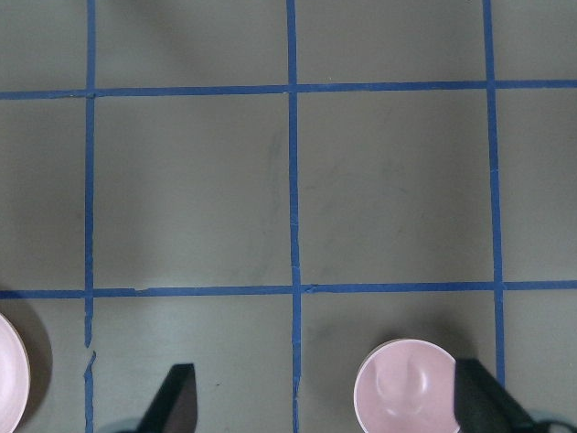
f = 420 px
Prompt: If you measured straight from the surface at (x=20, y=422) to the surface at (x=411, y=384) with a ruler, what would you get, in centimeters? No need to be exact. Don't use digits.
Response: forty-six centimetres

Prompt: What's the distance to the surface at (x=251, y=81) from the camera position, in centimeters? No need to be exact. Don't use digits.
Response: fifty centimetres

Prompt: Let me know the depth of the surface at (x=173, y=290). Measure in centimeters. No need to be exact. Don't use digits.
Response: fifty centimetres

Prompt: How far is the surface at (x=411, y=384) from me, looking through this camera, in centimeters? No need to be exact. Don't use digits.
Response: forty-nine centimetres

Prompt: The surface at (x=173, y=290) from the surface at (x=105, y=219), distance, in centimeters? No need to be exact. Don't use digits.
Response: twelve centimetres

